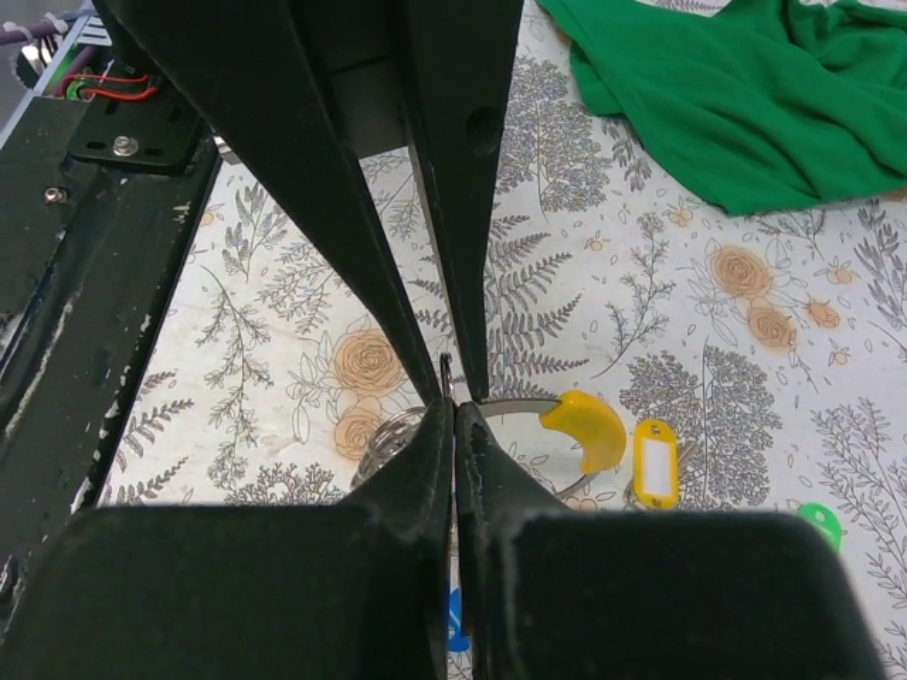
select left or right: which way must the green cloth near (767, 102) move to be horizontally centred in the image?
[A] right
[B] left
B
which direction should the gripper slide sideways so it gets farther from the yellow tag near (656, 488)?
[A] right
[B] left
B
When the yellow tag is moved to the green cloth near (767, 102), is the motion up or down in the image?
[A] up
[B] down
A
